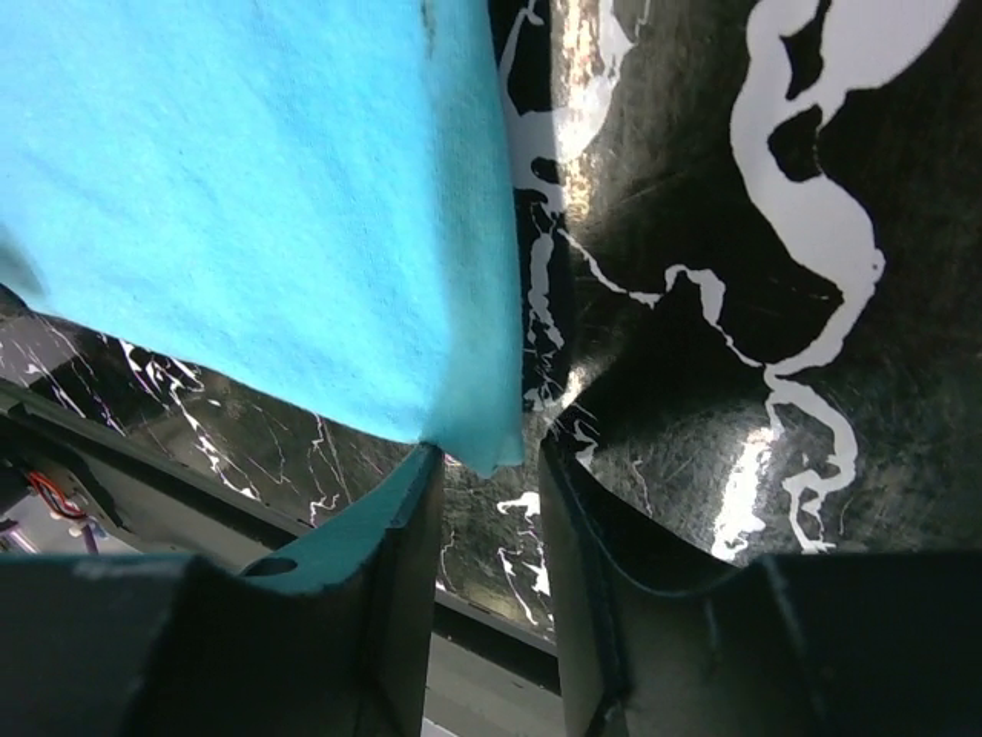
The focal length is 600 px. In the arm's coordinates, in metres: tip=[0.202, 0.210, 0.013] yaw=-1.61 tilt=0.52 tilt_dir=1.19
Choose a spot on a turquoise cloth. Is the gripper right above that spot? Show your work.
Turquoise cloth: pixel (257, 191)
Where the gripper would land: (490, 453)
Error right in the image ≈ -0.054 m
Error up in the image ≈ 0.059 m
Image right, in the arm's axes = (cos(yaw), sin(yaw)) = (cos(-1.61), sin(-1.61)) = (-0.039, -0.999)
Image up, in the arm's axes = (-sin(yaw), cos(yaw)) = (0.999, -0.039)
Move = error right · image right + error up · image up = -0.054 · (-0.039, -0.999) + 0.059 · (0.999, -0.039) = (0.061, 0.052) m
New position = tip + move = (0.202, 0.210) + (0.061, 0.052) = (0.263, 0.262) m
Distance to move = √(0.061² + 0.052²) = 0.080 m
Lined up (within 0.02 m)? 0.080 ≥ 0.02, so no
